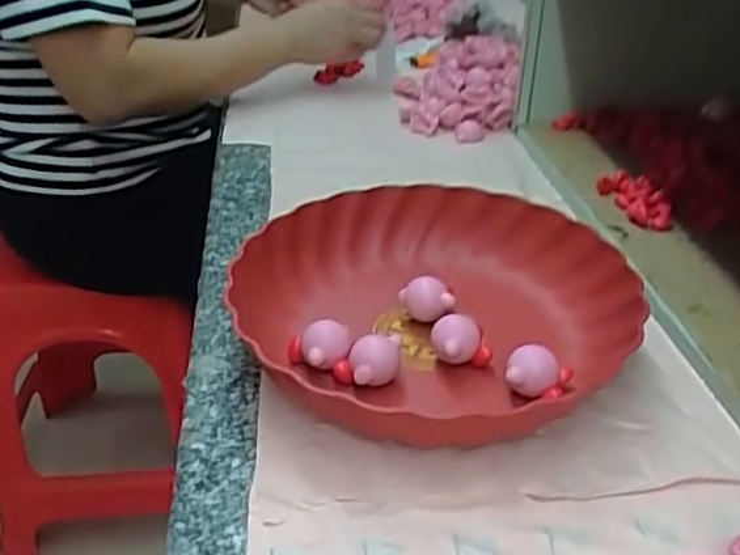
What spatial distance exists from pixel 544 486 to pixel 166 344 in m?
0.820

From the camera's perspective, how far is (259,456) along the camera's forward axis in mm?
389

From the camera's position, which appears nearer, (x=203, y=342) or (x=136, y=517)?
(x=203, y=342)

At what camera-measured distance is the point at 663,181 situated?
0.637 metres

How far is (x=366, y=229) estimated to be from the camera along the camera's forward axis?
1.812 feet

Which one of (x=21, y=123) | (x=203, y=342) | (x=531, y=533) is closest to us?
(x=531, y=533)

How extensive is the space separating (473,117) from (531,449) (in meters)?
0.494

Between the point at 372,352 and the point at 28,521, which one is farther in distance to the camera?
the point at 28,521

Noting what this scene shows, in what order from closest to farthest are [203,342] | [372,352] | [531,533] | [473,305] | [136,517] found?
[531,533]
[372,352]
[203,342]
[473,305]
[136,517]

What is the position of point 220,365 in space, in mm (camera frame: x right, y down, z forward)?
(-92, 54, 454)

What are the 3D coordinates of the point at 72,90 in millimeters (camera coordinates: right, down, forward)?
(-330, -207, 820)

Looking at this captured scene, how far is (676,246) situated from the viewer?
1.835ft

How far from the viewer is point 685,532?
1.138 feet

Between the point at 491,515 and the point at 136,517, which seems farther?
the point at 136,517

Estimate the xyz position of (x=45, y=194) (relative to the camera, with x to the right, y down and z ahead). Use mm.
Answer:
(-395, -101, 899)

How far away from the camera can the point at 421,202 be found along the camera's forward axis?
56.0cm

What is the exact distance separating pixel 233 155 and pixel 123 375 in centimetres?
101.9

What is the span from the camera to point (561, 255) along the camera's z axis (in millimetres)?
514

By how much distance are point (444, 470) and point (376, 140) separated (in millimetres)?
432

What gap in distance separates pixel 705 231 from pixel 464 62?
0.394 m

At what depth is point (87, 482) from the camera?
1.194 m

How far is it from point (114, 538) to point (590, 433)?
41.46 inches

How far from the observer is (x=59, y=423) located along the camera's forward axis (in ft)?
5.083
